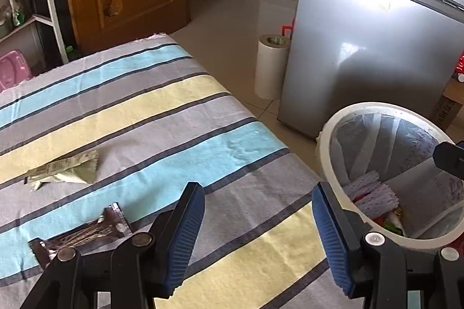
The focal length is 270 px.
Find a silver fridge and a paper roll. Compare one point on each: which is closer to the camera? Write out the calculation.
Silver fridge: at (367, 28), depth ≈ 62.2 cm
Paper roll: at (274, 47), depth ≈ 96.1 cm
Comparison: 62.2 < 96.1
Answer: silver fridge
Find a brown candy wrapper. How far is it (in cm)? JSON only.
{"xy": [111, 225], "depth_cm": 16.0}
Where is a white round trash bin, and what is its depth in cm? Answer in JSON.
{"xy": [384, 139], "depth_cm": 41.4}
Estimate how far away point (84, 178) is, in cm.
19.0
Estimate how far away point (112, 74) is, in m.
0.314
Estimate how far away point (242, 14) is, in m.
1.882
